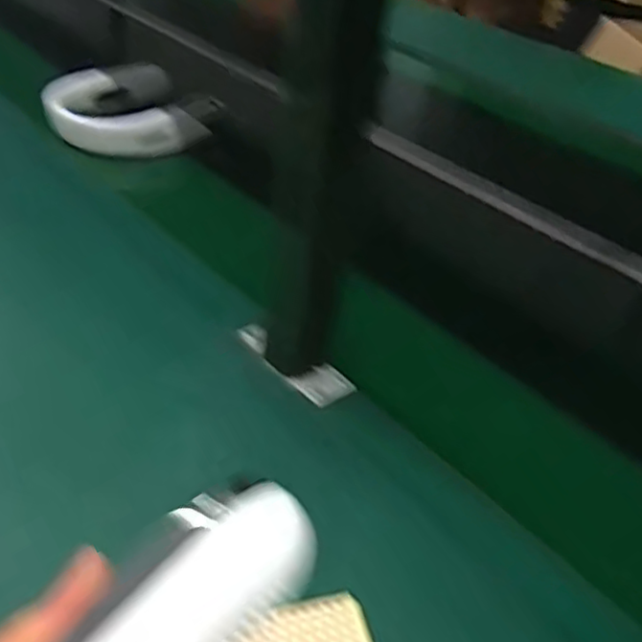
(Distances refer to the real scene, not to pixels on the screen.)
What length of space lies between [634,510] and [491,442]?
0.360ft

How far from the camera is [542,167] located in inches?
43.58

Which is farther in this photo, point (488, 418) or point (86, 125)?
point (86, 125)

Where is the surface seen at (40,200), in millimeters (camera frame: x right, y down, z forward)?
(-342, -147, 831)

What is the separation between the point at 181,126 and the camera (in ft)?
2.888

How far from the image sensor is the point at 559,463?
20.04 inches

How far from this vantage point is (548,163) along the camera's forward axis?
110.2 centimetres

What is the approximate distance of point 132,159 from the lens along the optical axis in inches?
34.25

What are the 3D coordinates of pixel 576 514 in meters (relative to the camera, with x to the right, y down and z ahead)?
(0.184, 0.139, 0.491)

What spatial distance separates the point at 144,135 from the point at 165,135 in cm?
2.7

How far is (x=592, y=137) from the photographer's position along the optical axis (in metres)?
1.087

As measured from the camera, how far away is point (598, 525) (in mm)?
483

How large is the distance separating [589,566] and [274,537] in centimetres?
39.1

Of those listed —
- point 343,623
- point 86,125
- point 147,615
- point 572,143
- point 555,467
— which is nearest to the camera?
point 147,615

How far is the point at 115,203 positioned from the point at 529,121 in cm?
81.7

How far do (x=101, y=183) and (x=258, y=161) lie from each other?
21.6 centimetres

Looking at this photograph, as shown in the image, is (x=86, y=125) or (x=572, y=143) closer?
(x=86, y=125)

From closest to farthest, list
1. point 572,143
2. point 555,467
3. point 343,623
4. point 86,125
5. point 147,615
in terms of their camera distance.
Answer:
point 147,615, point 343,623, point 555,467, point 86,125, point 572,143

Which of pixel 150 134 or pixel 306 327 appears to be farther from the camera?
pixel 150 134

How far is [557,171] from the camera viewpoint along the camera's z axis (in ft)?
3.621

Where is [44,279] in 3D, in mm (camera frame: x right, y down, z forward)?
(-352, -53, 867)

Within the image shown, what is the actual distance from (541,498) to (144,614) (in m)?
0.414

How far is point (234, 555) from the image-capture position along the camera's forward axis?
0.511ft
